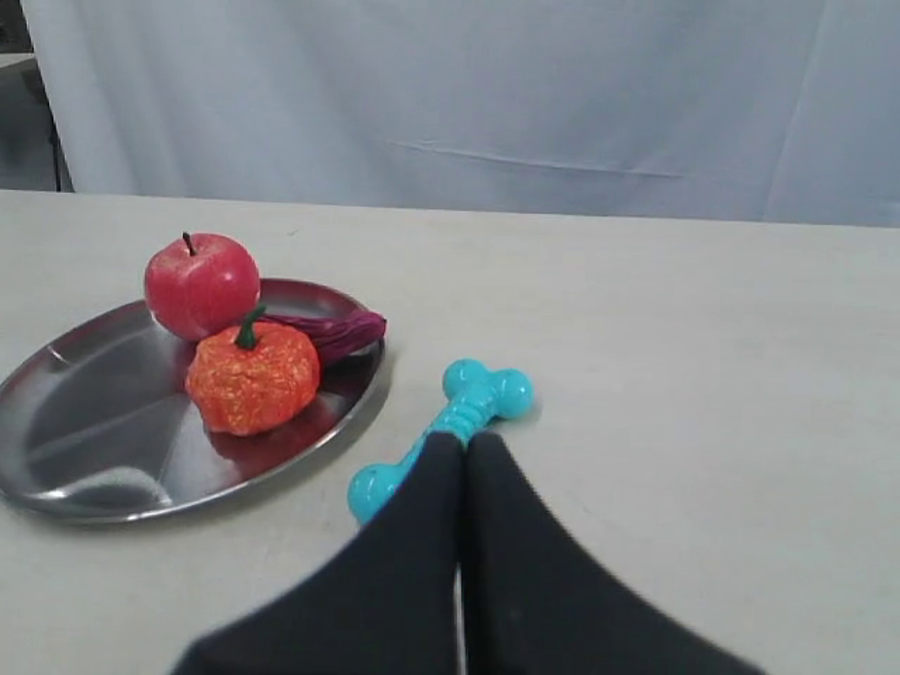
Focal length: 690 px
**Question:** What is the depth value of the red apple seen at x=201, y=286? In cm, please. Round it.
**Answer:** It's 49 centimeters away.

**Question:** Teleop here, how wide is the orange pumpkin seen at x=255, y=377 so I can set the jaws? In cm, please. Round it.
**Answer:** Maybe 8 centimeters.

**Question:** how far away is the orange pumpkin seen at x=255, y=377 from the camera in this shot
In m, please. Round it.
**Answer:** 0.41 meters or so.

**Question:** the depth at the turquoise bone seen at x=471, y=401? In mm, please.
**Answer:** Approximately 407 millimeters.

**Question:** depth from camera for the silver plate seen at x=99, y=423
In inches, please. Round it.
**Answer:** The silver plate seen at x=99, y=423 sits about 18 inches away.

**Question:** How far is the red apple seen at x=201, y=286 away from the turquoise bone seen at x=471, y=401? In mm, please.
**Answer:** About 216 millimeters.

